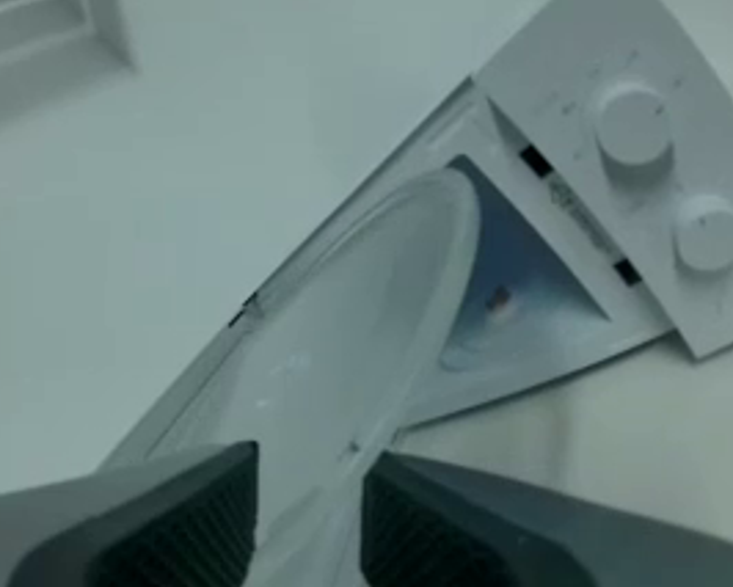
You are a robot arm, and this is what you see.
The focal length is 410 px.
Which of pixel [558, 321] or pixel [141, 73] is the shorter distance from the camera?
pixel [558, 321]
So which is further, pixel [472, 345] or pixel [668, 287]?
pixel [472, 345]
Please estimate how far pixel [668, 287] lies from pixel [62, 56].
about 1089 millimetres
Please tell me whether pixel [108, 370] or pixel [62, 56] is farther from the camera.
pixel [62, 56]
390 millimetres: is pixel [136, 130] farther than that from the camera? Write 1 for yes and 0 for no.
1
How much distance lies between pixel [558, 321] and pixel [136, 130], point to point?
about 818 millimetres
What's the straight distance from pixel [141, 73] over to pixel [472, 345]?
about 885 millimetres
